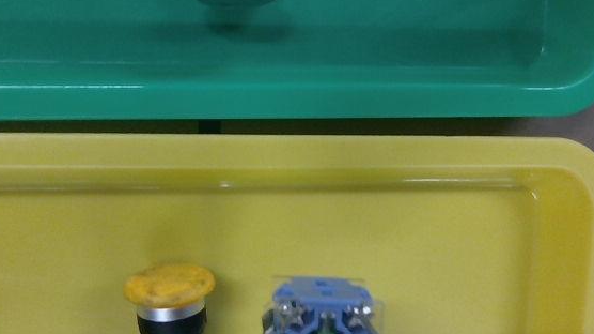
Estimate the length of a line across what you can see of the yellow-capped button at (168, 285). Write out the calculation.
True size ≈ 3.7 cm
Opposite edges: (125, 285), (214, 285)
Apparent size = 214 - 125 = 89 px
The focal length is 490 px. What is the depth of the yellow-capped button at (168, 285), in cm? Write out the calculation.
Depth = focal length × true size / apparent size = 490 × 3.7 / 89 = 20.4 cm
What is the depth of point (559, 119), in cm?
25.3
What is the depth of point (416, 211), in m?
0.248
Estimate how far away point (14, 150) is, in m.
0.190
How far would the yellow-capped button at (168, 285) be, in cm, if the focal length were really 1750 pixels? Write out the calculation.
Depth = focal length × true size / apparent size = 1750 × 3.7 / 89 = 72.8 cm
